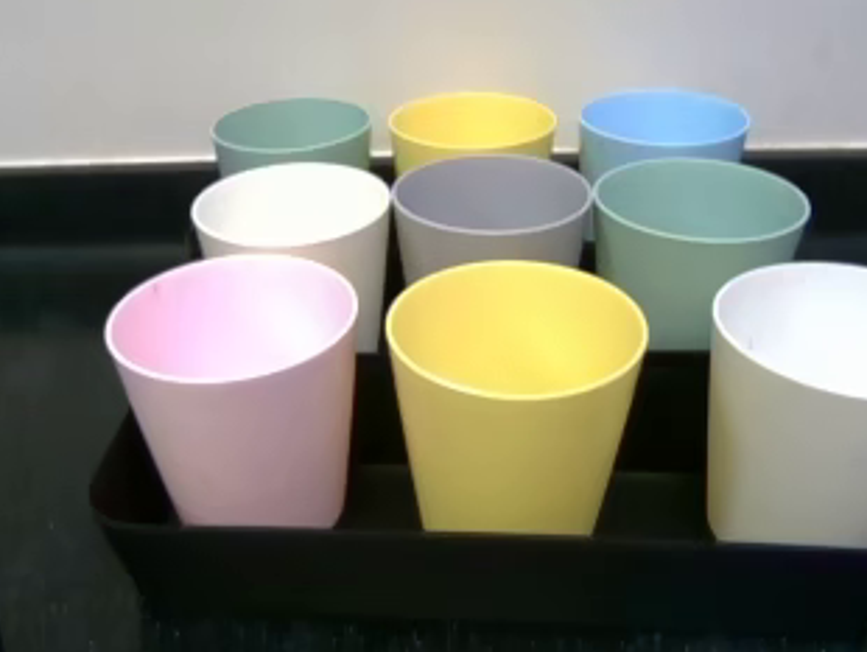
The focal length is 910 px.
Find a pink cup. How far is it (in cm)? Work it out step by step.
Location: (230, 331)
Edge pixels: (225, 525), (232, 256)
Apparent size = √((232 − 225)² + (525 − 256)²) = 269 px
True size ≈ 8.5 cm
Distance from the camera = focal length × true size / apparent size = 910 × 8.5 / 269 = 28.8 cm
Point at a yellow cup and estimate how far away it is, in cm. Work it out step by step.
Location: (518, 334)
Edge pixels: (517, 261), (517, 530)
Apparent size = 530 − 261 = 269 px
True size ≈ 8.6 cm
Distance from the camera = focal length × true size / apparent size = 910 × 8.6 / 269 = 29.1 cm
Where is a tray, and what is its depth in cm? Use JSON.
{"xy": [647, 575], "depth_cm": 26.1}
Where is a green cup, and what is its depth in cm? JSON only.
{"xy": [295, 118], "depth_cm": 44.5}
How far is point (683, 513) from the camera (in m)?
0.317
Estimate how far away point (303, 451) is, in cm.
26.8
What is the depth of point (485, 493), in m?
0.260
